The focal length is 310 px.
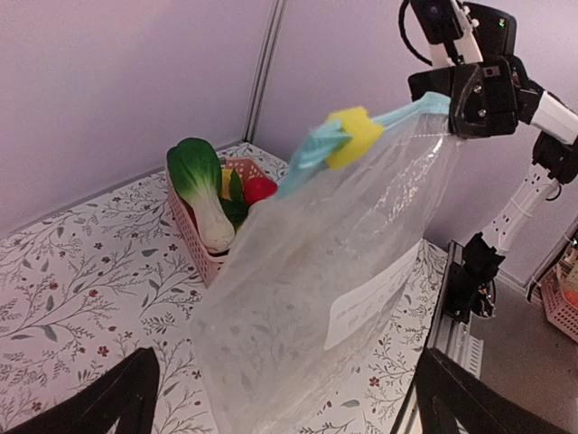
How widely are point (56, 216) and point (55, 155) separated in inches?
4.79

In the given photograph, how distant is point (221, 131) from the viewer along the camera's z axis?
91.7 centimetres

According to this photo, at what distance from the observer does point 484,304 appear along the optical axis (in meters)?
0.60

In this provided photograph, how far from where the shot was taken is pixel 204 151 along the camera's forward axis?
1.769 feet

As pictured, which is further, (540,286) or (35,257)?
(540,286)

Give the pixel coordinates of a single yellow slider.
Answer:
(355, 135)

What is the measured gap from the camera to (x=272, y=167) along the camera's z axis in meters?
0.88

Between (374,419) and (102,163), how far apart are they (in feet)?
2.32

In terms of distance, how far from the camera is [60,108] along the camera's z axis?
1.456 ft

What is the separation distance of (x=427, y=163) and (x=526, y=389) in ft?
2.01

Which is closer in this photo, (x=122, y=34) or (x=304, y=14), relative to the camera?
(x=122, y=34)

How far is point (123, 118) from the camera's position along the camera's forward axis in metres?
0.59

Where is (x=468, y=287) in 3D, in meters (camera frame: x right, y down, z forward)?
(0.400, 0.162, 0.583)

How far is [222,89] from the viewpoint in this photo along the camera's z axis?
0.81m

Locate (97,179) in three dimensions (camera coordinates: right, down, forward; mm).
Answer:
(-422, -75, 602)

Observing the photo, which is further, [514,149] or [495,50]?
[514,149]

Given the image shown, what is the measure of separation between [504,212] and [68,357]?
2.561 feet

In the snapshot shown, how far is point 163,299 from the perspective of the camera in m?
0.44
